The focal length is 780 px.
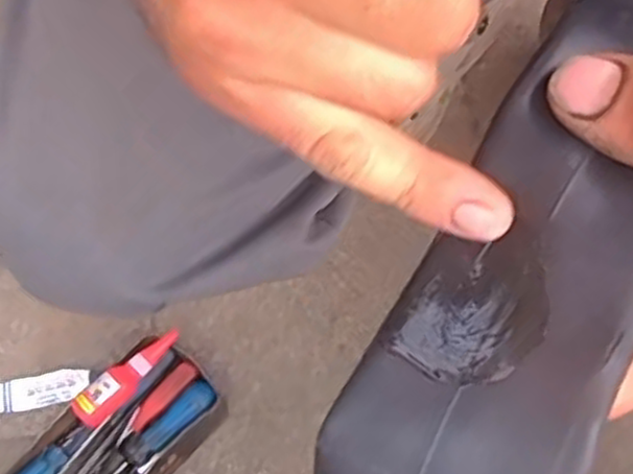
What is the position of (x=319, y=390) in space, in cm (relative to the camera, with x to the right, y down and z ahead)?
(0.2, 12.6, 63.1)

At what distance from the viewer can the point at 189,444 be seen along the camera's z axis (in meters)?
0.618

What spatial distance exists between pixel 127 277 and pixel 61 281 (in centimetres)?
3.4

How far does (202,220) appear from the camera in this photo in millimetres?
347

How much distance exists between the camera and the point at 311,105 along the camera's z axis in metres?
0.188

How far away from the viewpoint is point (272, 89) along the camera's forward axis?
7.37 inches

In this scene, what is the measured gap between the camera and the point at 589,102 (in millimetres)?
189

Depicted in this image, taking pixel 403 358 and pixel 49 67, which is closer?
pixel 403 358

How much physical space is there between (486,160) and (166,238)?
177mm

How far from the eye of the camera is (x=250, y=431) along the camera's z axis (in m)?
0.619

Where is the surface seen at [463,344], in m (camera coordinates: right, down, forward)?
(0.035, 0.026, 0.185)

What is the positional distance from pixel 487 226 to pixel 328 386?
1.507 ft

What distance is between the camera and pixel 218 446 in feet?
2.023

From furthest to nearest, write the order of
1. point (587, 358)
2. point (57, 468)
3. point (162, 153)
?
point (57, 468) > point (162, 153) > point (587, 358)

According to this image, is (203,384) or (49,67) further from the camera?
(203,384)

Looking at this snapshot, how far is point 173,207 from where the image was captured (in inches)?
13.20

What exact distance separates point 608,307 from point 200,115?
20.5 centimetres

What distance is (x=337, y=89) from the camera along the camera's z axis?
7.27 inches

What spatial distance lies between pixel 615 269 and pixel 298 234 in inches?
8.52

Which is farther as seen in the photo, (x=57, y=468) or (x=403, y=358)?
(x=57, y=468)

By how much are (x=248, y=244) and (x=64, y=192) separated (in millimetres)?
89

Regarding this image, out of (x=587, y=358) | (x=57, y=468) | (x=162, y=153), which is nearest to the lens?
(x=587, y=358)

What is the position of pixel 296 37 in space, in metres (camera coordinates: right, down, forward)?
(-0.004, -0.044, 0.175)
